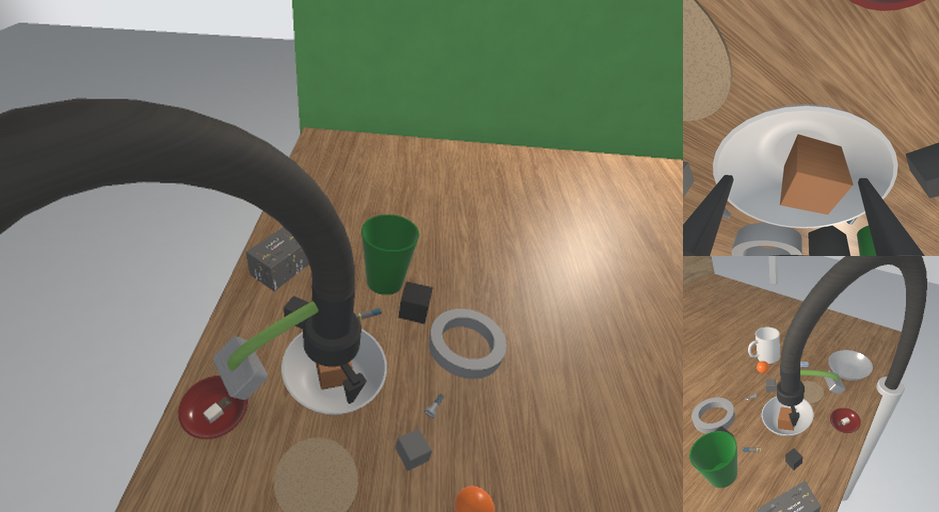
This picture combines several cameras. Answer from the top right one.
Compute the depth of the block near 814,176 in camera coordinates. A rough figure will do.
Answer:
12cm
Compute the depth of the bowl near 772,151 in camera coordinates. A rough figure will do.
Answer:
16cm
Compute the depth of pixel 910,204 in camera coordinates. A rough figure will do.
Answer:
23cm
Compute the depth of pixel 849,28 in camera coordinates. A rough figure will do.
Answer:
11cm
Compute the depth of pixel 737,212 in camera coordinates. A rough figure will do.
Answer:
23cm
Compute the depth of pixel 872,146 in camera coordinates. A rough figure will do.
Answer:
14cm
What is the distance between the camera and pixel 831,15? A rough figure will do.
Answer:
11cm
